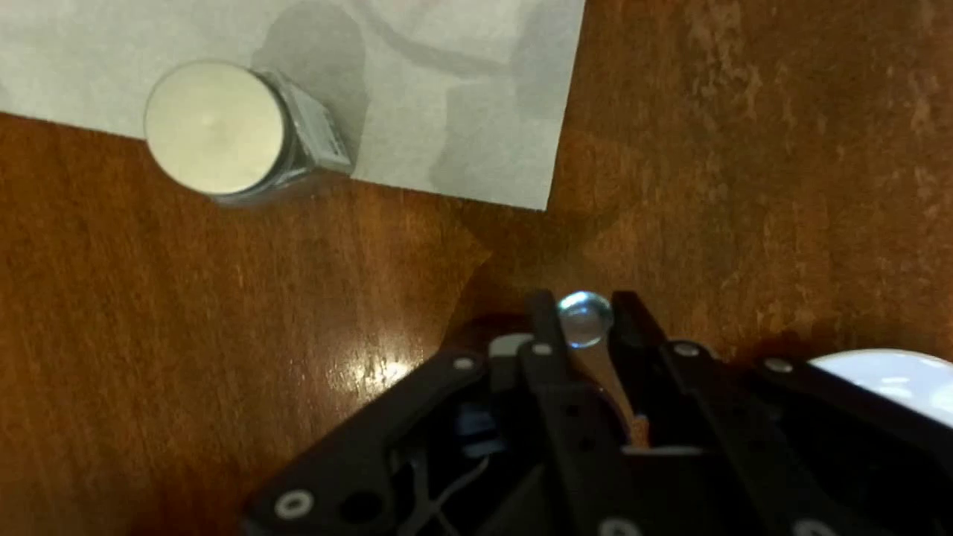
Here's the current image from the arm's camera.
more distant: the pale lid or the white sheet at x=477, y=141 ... the white sheet
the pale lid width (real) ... 1.7 in
